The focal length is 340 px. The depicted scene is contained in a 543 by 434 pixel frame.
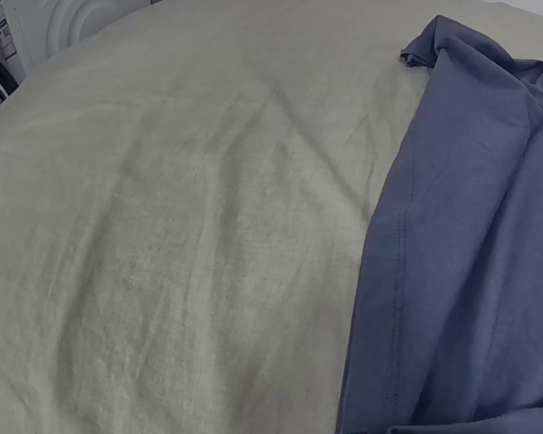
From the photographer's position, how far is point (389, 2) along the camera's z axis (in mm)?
544

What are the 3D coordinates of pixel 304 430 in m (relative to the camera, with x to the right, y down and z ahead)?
(0.008, 0.077, 0.106)

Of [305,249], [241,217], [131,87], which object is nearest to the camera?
[305,249]

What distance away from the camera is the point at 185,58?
0.39 meters

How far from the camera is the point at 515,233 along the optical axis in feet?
0.52

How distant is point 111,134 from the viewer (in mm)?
287

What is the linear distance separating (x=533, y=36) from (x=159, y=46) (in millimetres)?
606

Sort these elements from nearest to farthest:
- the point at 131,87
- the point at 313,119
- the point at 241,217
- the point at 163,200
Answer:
the point at 241,217, the point at 163,200, the point at 313,119, the point at 131,87

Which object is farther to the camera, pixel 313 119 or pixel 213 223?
pixel 313 119

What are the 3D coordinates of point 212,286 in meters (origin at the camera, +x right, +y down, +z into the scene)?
(-0.029, 0.031, 0.157)

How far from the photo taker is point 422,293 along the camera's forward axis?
5.58 inches

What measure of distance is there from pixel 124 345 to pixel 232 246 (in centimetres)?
7.2

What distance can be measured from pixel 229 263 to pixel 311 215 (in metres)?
0.05

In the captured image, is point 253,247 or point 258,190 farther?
point 258,190

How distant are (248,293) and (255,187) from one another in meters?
0.07

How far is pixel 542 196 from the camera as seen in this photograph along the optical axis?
0.17 m

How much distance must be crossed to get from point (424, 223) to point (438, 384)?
0.09 meters

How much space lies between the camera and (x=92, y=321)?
0.520 ft

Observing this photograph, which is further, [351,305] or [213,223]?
[213,223]

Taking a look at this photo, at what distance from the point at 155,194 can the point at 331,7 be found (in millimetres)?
459

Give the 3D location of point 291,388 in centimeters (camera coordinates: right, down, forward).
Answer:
(0.5, 6.5, 11.8)

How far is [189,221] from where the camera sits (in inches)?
7.45

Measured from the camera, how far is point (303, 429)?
10.6 centimetres
